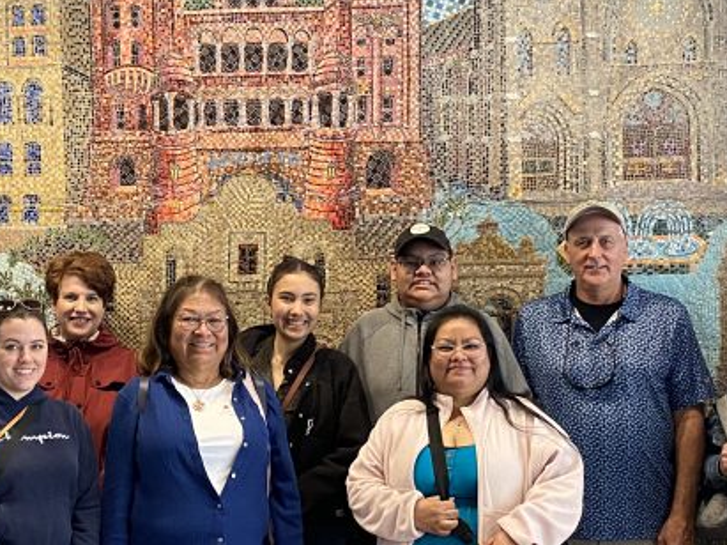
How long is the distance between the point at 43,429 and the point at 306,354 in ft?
2.90

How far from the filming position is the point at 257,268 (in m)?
4.57

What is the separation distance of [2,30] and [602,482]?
253cm

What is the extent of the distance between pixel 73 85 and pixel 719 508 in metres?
2.54

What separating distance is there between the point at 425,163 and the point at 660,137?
775 millimetres

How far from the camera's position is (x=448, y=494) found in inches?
140

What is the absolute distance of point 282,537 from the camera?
375 centimetres

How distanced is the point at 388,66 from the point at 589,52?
667 millimetres

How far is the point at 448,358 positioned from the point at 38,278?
168 cm

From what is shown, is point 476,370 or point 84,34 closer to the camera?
point 476,370

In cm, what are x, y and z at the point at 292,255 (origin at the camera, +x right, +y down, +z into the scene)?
(-24, -5, 451)

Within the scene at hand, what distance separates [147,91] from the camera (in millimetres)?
4637

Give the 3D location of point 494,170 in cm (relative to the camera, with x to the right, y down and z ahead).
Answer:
(43, -33, 452)

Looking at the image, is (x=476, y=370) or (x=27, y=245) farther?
(x=27, y=245)

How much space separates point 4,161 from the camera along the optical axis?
183 inches

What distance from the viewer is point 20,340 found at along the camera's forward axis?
3.55m

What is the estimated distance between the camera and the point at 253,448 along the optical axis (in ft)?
12.1

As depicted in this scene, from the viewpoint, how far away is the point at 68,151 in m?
4.64

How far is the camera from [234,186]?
4585 mm

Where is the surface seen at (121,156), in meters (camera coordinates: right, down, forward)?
(-0.83, -0.40, 4.63)

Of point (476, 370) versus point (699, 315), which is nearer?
point (476, 370)
